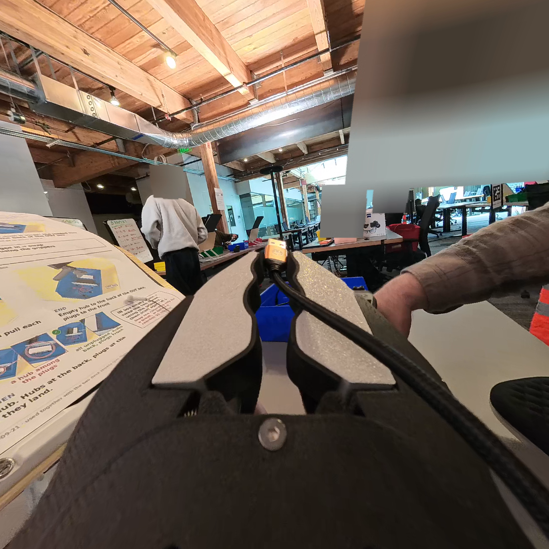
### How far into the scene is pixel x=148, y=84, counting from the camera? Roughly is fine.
3.3 meters

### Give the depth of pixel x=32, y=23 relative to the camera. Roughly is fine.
2.1 meters

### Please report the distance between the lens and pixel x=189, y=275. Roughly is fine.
2.0 meters

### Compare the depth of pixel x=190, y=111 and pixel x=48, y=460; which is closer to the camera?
pixel x=48, y=460

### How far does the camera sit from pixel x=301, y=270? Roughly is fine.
0.1 meters

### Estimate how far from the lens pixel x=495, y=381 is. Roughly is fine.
0.4 meters

